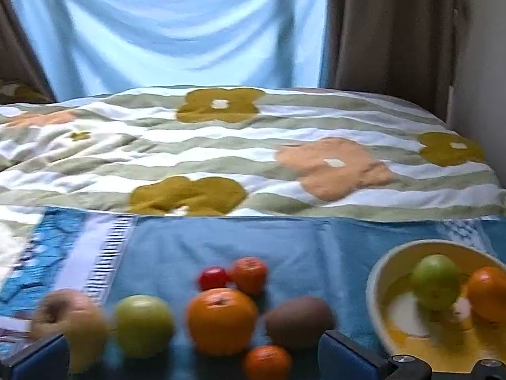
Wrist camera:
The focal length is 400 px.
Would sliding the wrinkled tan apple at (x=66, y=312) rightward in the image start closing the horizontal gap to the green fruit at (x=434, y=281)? yes
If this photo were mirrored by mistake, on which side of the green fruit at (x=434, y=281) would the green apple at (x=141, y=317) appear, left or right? right
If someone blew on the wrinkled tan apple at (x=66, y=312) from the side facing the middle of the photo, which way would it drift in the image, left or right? left
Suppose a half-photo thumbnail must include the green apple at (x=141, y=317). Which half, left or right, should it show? left
